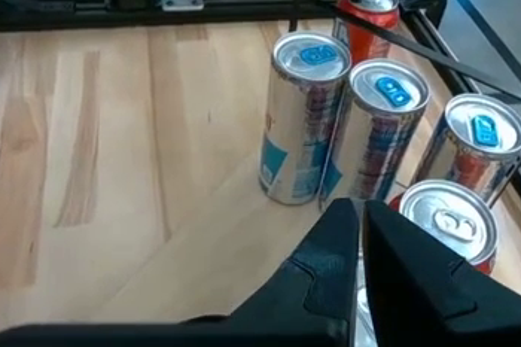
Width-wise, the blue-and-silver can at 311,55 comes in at 5 cm.
